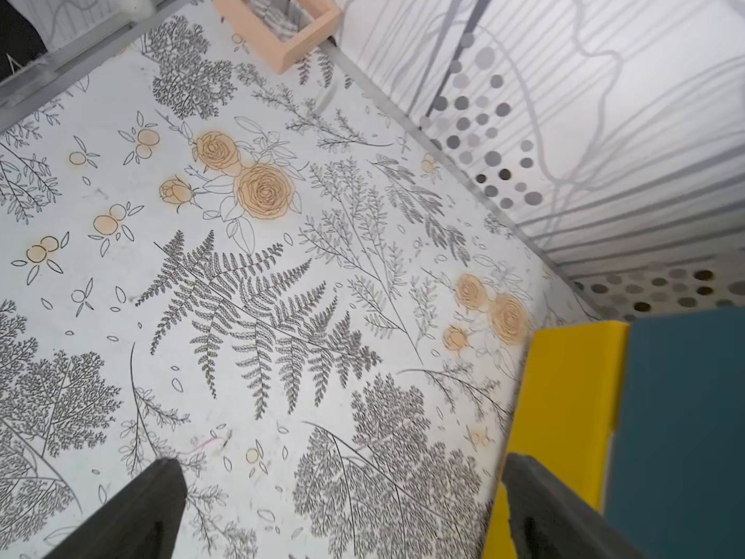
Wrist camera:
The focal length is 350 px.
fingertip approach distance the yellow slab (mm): 118
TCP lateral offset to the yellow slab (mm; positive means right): +159
